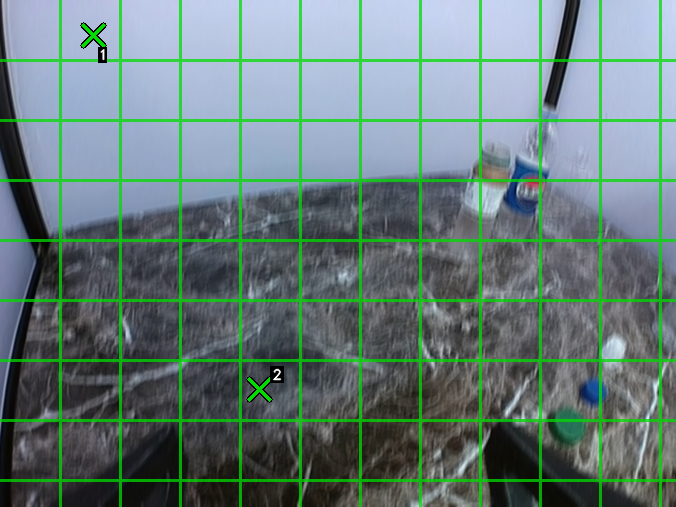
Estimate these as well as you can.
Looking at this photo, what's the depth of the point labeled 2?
approx. 30.8 centimeters
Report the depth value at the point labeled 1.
approx. 37.0 centimeters
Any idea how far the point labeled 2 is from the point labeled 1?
approx. 51.1 centimeters
